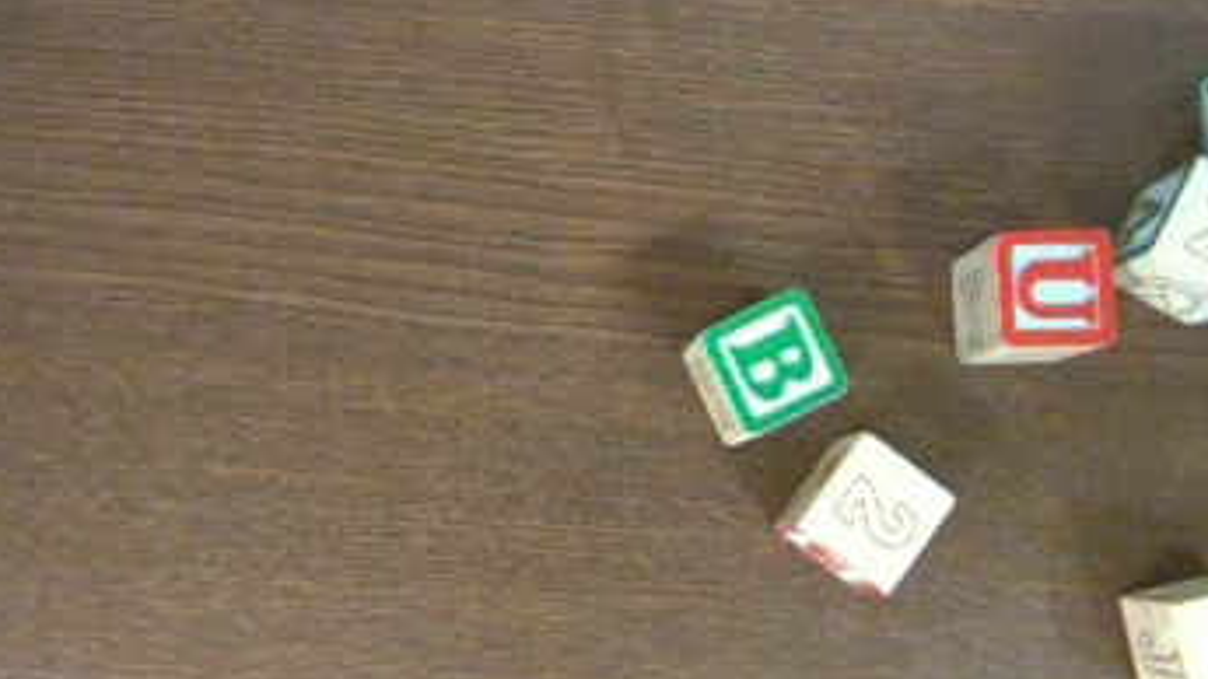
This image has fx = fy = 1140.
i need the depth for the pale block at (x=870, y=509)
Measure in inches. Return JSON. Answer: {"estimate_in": 11.4}
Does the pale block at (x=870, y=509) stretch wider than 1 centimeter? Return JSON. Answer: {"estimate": true}
